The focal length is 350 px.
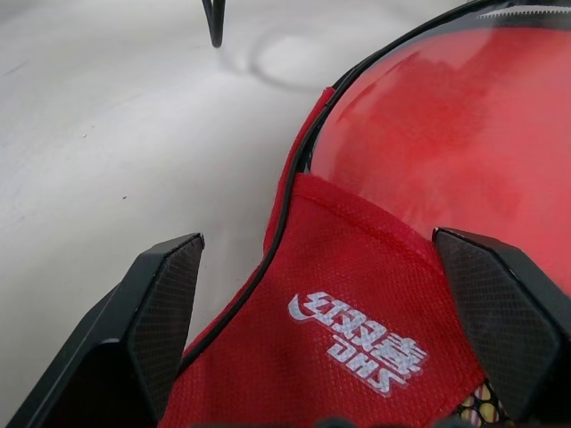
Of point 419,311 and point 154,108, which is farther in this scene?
point 154,108

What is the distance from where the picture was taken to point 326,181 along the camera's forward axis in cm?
12.1

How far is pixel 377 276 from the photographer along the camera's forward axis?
103 mm

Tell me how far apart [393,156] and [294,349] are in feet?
0.243

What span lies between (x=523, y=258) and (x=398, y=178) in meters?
0.052

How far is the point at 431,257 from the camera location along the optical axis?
0.334 ft

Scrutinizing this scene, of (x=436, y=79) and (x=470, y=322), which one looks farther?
(x=436, y=79)

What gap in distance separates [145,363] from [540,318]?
0.070 metres

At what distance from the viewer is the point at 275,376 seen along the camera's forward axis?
9.3cm

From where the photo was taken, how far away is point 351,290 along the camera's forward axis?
10.1 centimetres

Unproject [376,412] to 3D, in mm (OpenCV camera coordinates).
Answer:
(23, 48, 84)

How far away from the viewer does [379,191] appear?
11.8 centimetres

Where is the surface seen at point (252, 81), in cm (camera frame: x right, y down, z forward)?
(-1.6, -7.2, 19.0)

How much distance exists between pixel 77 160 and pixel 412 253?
165 millimetres

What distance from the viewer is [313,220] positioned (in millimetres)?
117

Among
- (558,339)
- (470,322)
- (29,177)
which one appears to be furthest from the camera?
(29,177)

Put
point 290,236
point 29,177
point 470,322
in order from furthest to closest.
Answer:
1. point 29,177
2. point 290,236
3. point 470,322

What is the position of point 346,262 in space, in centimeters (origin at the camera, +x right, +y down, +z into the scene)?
(2.0, 1.5, 10.7)

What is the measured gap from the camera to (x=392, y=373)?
3.46 inches

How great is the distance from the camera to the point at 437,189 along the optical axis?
0.373ft

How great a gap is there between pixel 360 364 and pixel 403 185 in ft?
0.189

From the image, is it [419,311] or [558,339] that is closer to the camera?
[558,339]
